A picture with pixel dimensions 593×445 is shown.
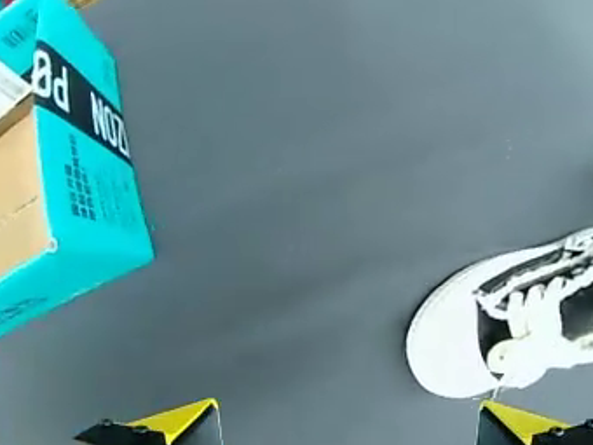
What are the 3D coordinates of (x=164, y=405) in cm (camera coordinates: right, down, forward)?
(-12.3, 15.5, 28.4)

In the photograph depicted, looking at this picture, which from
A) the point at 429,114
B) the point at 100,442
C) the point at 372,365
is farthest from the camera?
the point at 429,114

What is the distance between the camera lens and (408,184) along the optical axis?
0.307 meters

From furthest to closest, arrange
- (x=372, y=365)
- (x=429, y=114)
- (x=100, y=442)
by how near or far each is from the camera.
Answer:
(x=429, y=114), (x=372, y=365), (x=100, y=442)

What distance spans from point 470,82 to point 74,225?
35.7 cm

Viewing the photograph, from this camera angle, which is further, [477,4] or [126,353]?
[477,4]

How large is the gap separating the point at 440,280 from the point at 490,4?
33.9 centimetres

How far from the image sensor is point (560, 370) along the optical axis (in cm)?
27.4

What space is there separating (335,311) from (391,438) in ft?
0.413

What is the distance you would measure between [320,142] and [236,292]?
14.5cm

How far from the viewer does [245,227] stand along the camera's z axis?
305 millimetres

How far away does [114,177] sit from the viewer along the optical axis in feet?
0.879

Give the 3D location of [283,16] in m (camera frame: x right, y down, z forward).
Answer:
(-0.020, -0.213, 0.339)

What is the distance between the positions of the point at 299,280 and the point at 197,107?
184 millimetres

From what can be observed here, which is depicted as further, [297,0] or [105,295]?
[297,0]

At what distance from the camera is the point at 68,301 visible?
0.300 metres

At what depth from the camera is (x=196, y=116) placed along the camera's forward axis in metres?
0.323

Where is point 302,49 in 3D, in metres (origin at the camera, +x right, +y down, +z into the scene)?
(0.001, -0.168, 0.331)

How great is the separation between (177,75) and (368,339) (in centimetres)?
30.4

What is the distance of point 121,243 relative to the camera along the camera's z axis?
246 millimetres

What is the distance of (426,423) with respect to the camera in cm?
27.3

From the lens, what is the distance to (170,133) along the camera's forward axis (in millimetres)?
322

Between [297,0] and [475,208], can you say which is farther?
[297,0]
